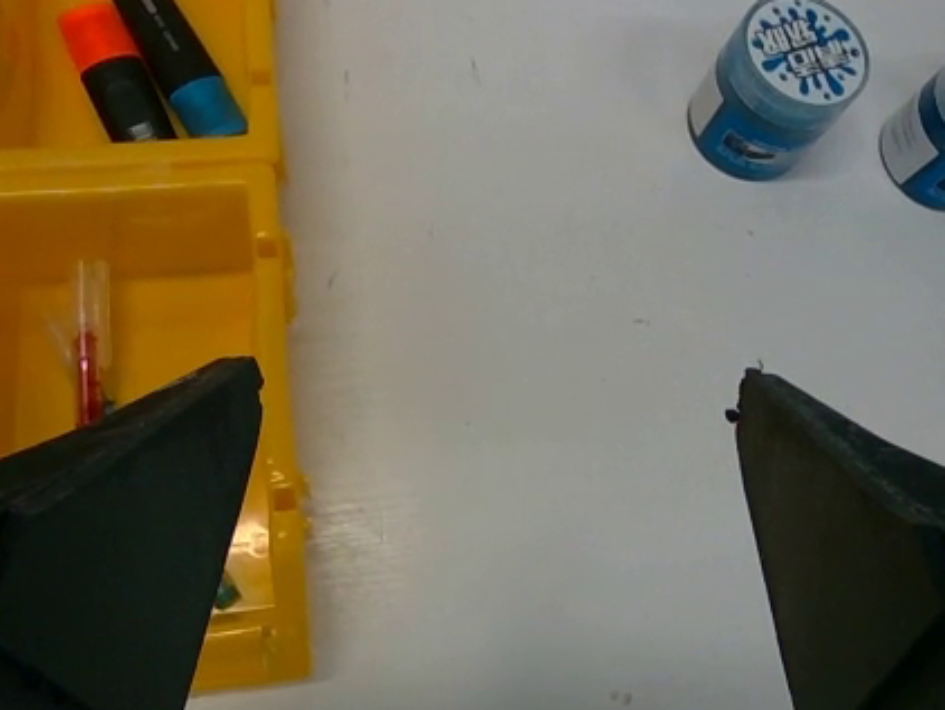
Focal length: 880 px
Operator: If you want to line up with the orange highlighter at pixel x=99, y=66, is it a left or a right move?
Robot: Relative to the end effector, the orange highlighter at pixel x=99, y=66 falls on the left.
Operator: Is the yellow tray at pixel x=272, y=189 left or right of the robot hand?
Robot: With the gripper as reference, the yellow tray at pixel x=272, y=189 sits to the left.
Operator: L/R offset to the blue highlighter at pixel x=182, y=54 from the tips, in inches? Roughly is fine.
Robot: The lateral shift required before the jaws line up with the blue highlighter at pixel x=182, y=54 is 6in to the left.
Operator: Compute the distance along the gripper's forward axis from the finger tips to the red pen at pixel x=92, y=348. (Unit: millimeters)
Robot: Looking down the gripper's axis, the fingertips are behind the red pen at pixel x=92, y=348 by 118mm.
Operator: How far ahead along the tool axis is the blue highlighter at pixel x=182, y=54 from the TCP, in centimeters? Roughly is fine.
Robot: The axial distance from the jaws to the blue highlighter at pixel x=182, y=54 is 25cm.
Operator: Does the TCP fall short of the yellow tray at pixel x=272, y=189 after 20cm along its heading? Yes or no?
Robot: no
